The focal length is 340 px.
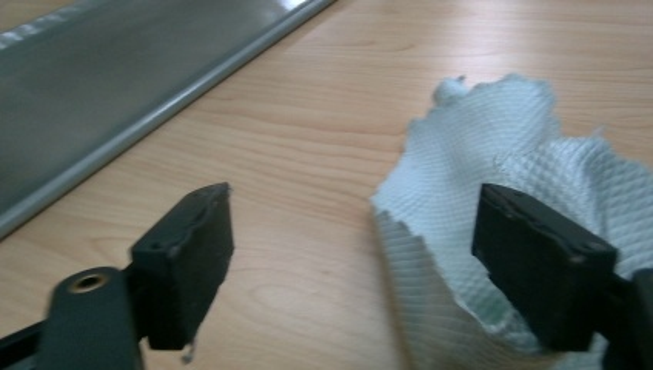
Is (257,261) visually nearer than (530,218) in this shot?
No

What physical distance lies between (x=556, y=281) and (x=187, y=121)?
0.232 metres

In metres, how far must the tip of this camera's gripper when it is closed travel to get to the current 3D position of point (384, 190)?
0.071

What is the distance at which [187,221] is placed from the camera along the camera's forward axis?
72 mm

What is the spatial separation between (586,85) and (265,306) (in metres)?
0.246

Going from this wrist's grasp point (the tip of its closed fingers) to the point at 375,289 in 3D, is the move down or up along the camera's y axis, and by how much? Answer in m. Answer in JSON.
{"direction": "down", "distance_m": 0.040}

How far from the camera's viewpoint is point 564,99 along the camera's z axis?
0.216 metres

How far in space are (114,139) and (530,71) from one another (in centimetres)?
29.6

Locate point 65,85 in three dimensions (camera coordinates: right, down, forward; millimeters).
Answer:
(-221, -84, 282)

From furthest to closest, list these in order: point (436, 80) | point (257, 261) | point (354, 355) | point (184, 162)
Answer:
point (436, 80) > point (184, 162) > point (257, 261) > point (354, 355)

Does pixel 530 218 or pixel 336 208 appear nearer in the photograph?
pixel 530 218

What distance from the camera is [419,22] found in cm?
29.6

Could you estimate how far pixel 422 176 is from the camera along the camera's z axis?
0.177 meters

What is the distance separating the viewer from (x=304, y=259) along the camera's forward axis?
16.1cm

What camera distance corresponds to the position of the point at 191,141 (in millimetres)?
222

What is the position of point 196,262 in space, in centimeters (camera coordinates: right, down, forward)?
(-2.7, 1.7, 7.1)

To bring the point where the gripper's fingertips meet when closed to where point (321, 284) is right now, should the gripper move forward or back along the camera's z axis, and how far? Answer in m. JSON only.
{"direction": "forward", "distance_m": 0.040}

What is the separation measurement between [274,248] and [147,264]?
0.348ft

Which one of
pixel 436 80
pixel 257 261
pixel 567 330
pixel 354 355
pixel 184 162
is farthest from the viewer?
pixel 436 80

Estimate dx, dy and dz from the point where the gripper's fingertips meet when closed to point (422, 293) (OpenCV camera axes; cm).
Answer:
(2.3, 2.9, -0.3)

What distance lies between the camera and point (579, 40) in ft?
0.841

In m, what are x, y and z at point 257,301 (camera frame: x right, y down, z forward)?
(-0.030, 0.052, 0.150)

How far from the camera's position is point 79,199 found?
19.9cm

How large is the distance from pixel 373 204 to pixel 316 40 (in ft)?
0.593

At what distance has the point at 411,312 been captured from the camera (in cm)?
11.6

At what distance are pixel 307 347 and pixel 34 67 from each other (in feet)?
1.178

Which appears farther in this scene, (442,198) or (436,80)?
(436,80)
